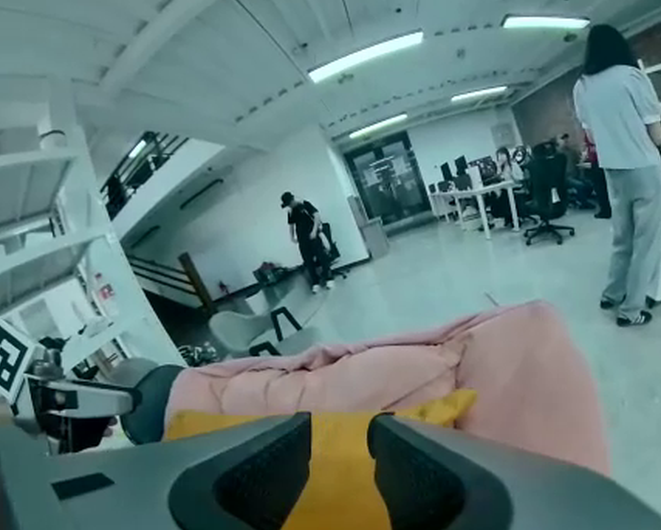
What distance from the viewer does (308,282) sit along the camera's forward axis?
161.50 inches

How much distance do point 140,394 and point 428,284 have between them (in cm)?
260.6

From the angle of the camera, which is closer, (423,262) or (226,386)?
(226,386)

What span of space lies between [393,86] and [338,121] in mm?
1326

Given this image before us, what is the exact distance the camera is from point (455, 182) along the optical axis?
3.64 m

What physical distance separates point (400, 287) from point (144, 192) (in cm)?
466.9

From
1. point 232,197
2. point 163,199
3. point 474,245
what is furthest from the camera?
point 232,197

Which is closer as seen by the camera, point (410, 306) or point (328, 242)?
point (410, 306)

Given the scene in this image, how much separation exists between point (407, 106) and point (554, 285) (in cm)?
437.6

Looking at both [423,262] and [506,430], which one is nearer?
[506,430]

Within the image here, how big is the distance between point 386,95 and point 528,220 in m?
3.33

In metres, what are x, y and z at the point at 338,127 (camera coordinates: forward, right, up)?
(4.564, 0.135, 2.835)

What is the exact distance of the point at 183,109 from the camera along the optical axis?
2.19 metres

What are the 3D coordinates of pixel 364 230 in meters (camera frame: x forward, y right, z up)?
(4.502, 0.653, 0.681)

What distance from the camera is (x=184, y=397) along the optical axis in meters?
0.36

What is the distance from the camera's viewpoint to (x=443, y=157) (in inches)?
189.69

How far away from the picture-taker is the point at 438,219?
17.254ft

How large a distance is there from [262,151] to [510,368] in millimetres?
4654

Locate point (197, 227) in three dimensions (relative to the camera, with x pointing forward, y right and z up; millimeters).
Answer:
(4597, -2779, 846)

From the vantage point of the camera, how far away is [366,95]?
3.73m

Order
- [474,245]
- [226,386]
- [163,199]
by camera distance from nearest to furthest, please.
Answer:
[226,386] < [474,245] < [163,199]

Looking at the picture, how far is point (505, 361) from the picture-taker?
0.606ft

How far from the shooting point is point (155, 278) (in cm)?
456.2
